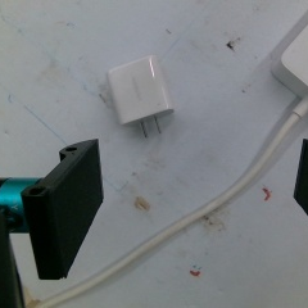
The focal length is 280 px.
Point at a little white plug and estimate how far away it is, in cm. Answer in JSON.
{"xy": [139, 91], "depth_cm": 22.8}
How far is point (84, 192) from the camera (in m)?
0.093
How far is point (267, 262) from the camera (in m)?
0.243
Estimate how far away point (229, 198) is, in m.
0.244
